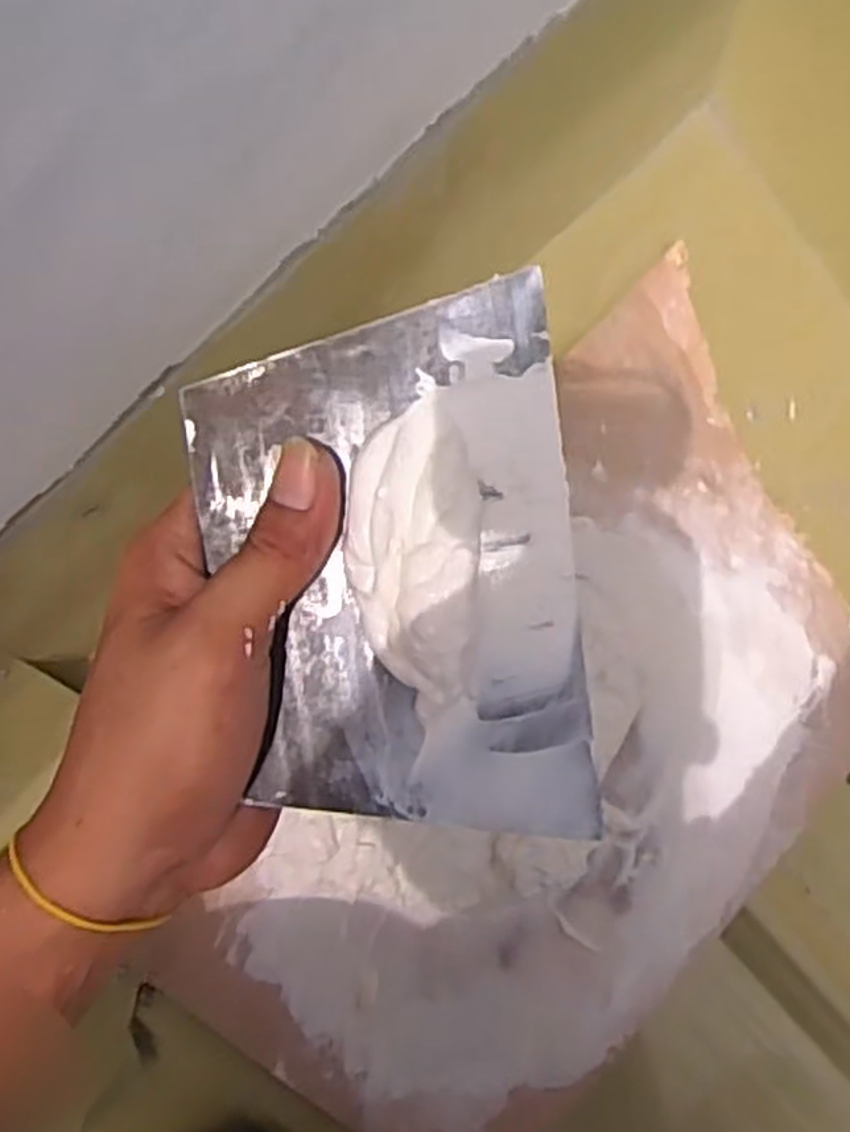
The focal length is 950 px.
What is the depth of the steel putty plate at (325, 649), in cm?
25.2
